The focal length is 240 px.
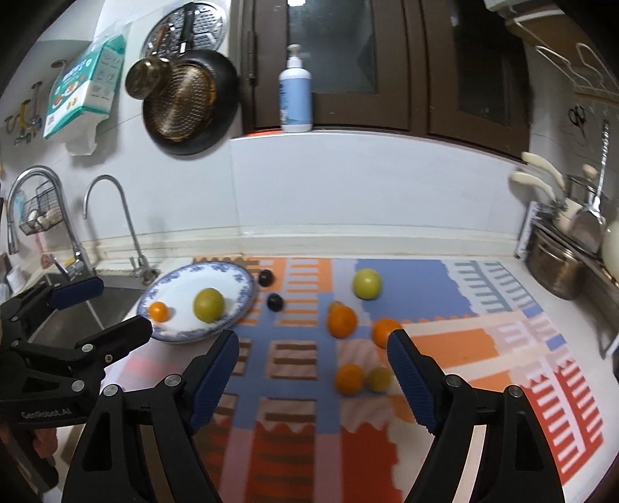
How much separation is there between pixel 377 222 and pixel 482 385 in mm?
363

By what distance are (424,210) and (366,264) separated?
0.572ft

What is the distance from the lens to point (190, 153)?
0.387 metres

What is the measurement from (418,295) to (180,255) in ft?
1.693

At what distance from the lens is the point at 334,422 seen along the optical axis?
0.663 feet

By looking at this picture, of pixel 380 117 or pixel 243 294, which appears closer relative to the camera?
pixel 243 294

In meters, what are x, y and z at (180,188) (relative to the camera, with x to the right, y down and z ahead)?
(-0.285, -0.167, 0.438)

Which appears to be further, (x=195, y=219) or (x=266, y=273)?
(x=195, y=219)

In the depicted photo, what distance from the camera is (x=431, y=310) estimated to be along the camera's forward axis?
339 mm

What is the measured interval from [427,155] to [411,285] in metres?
0.256

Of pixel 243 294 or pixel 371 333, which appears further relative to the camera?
pixel 243 294

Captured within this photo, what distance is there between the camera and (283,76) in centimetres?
33.3

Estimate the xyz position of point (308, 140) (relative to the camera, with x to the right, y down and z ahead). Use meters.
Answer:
(-0.008, -0.229, 0.393)

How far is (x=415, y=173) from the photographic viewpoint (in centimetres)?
41.7

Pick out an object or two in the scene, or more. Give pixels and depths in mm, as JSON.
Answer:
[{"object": "plate", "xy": [182, 279], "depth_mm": 414}]

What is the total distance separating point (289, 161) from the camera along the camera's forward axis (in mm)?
415

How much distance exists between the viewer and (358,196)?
448mm

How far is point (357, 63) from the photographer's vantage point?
36.3 centimetres
